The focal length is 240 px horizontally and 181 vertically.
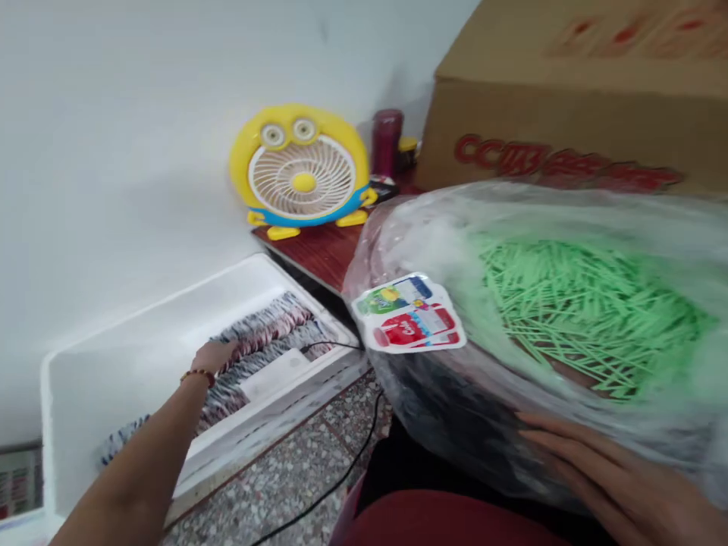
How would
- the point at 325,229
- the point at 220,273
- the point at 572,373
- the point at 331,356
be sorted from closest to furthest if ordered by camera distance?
the point at 572,373
the point at 331,356
the point at 325,229
the point at 220,273

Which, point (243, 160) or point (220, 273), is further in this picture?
point (220, 273)

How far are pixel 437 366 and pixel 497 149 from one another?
470mm

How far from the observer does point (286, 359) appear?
497mm

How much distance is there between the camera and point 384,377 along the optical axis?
33.5 centimetres

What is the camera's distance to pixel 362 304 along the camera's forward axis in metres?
0.394

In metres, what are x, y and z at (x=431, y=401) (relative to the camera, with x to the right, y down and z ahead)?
(0.093, 0.241, 0.353)

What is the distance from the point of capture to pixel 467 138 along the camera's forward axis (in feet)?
1.507

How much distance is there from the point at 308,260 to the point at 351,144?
27.4cm

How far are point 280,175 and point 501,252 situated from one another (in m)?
0.401

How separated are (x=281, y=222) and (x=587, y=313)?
54.5 cm

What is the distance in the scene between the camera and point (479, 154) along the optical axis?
0.469 meters

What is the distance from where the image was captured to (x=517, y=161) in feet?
1.423

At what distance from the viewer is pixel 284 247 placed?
0.509m

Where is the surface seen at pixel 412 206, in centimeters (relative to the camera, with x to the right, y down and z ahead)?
(7.0, -13.4, 37.8)

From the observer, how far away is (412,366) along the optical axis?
0.368 metres

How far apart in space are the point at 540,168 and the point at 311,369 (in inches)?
23.06

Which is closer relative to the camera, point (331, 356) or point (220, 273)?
point (331, 356)

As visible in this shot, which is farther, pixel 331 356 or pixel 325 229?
pixel 325 229

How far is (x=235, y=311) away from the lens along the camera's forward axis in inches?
25.13

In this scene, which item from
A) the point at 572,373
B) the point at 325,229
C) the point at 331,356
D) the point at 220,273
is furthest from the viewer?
the point at 220,273

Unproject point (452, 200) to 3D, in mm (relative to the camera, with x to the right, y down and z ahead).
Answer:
(126, -141, 376)

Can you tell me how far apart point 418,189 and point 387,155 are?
136 mm
